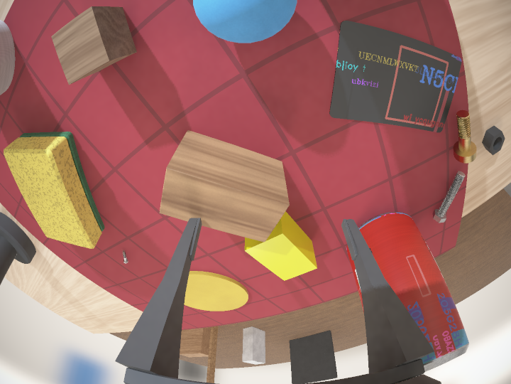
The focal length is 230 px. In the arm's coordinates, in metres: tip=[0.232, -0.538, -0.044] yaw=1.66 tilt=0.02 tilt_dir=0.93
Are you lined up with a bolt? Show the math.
Bolt: pixel (464, 145)
Going straight down, the gripper lands at: (273, 219)
Error right in the image ~ 0.133 m
Error up in the image ~ 0.038 m
Image right, in the arm's axes = (cos(yaw), sin(yaw)) = (cos(1.66), sin(1.66)) = (-0.089, 0.996)
Image up, in the arm's axes = (-sin(yaw), cos(yaw)) = (-0.996, -0.089)
Move = error right * image right + error up * image up = 0.133 * (-0.089, 0.996) + 0.038 * (-0.996, -0.089) = (-0.050, 0.129) m
Target = tip + move = (0.232, -0.538) + (-0.050, 0.129) = (0.182, -0.409) m
Length of the move = sqrt((-0.050)**2 + 0.129**2) = 0.138 m
Lined up (within 0.02 m)? 0.138 >= 0.02, so no
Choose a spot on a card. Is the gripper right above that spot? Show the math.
Card: pixel (392, 79)
Going straight down, the gripper lands at: (273, 219)
Error right in the image ~ 0.066 m
Error up in the image ~ 0.066 m
Image right, in the arm's axes = (cos(yaw), sin(yaw)) = (cos(1.66), sin(1.66)) = (-0.089, 0.996)
Image up, in the arm's axes = (-sin(yaw), cos(yaw)) = (-0.996, -0.089)
Move = error right * image right + error up * image up = 0.066 * (-0.089, 0.996) + 0.066 * (-0.996, -0.089) = (-0.072, 0.060) m
Target = tip + move = (0.232, -0.538) + (-0.072, 0.060) = (0.160, -0.478) m
Length of the move = sqrt((-0.072)**2 + 0.060**2) = 0.094 m
Lined up (within 0.02 m)? 0.094 >= 0.02, so no
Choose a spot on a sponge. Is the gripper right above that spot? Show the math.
Sponge: pixel (55, 186)
Going straight down, the gripper lands at: (273, 219)
Error right in the image ~ -0.142 m
Error up in the image ~ 0.010 m
Image right, in the arm's axes = (cos(yaw), sin(yaw)) = (cos(1.66), sin(1.66)) = (-0.089, 0.996)
Image up, in the arm's axes = (-sin(yaw), cos(yaw)) = (-0.996, -0.089)
Move = error right * image right + error up * image up = -0.142 * (-0.089, 0.996) + 0.010 * (-0.996, -0.089) = (0.003, -0.142) m
Target = tip + move = (0.232, -0.538) + (0.003, -0.142) = (0.235, -0.680) m
Length of the move = sqrt(0.003**2 + (-0.142)**2) = 0.142 m
Lined up (within 0.02 m)? 0.142 >= 0.02, so no
